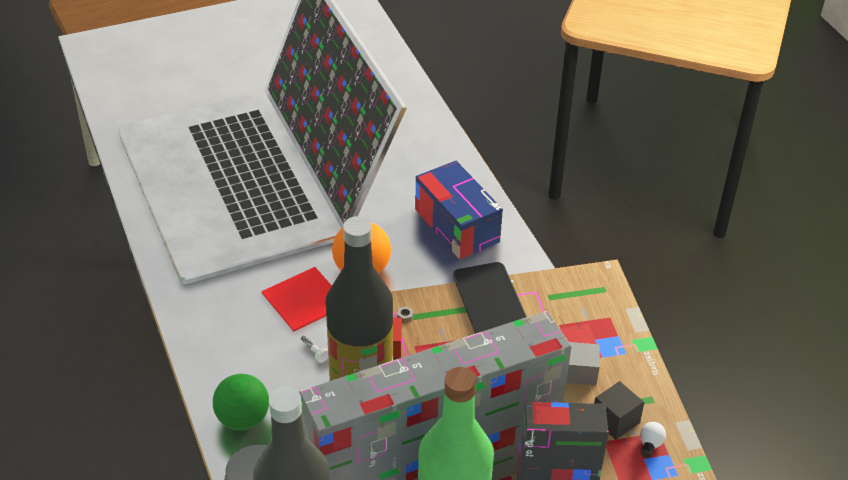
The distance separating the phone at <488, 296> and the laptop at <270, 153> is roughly 0.42 metres.
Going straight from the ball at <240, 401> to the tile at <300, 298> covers 0.23 metres.
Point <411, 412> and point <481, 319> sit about 0.35 metres from each other.
